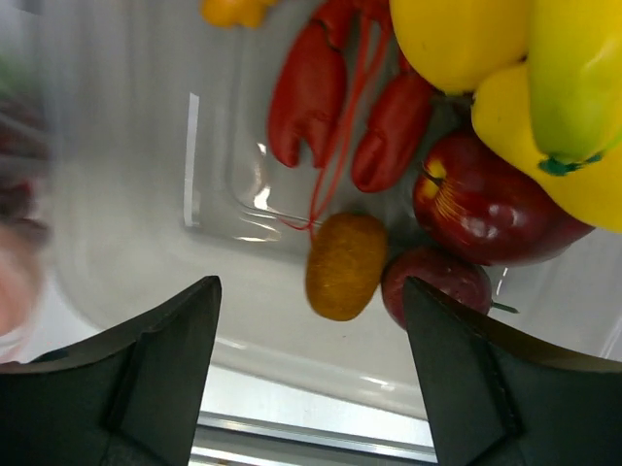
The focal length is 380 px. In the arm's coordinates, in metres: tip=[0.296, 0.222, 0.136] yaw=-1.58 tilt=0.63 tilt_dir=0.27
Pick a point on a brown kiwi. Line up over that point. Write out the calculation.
Brown kiwi: at (346, 259)
Where the gripper would land: (338, 236)
Offset right in the image ≈ 0.006 m
Offset up in the image ≈ -0.012 m
Image right, in the arm's axes = (cos(yaw), sin(yaw)) = (cos(-1.58), sin(-1.58)) = (-0.009, -1.000)
Image up, in the arm's axes = (-sin(yaw), cos(yaw)) = (1.000, -0.009)
Move = offset right × image right + offset up × image up = 0.006 × (-0.009, -1.000) + (-0.012) × (1.000, -0.009) = (-0.012, -0.006) m
Target = tip + move = (0.296, 0.222) + (-0.012, -0.006) = (0.284, 0.216) m
Length of the move = √((-0.012)² + (-0.006)²) = 0.013 m
Lined up before the move (within 0.02 m)? 0.013 < 0.02, so yes
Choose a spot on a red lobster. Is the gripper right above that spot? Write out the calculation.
Red lobster: at (307, 112)
Where the gripper would land: (338, 236)
Offset right in the image ≈ -0.022 m
Offset up in the image ≈ 0.070 m
Image right, in the arm's axes = (cos(yaw), sin(yaw)) = (cos(-1.58), sin(-1.58)) = (-0.009, -1.000)
Image up, in the arm's axes = (-sin(yaw), cos(yaw)) = (1.000, -0.009)
Move = offset right × image right + offset up × image up = -0.022 × (-0.009, -1.000) + 0.070 × (1.000, -0.009) = (0.070, 0.021) m
Target = tip + move = (0.296, 0.222) + (0.070, 0.021) = (0.366, 0.243) m
Length of the move = √(0.070² + 0.021²) = 0.073 m
Lined up (within 0.02 m)? 0.073 ≥ 0.02, so no
